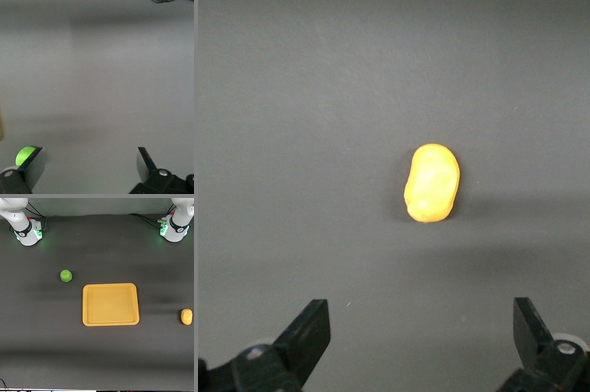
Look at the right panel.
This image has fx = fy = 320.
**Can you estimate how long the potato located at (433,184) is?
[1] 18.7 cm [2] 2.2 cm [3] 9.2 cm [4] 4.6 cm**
3

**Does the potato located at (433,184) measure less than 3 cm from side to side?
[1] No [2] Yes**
1

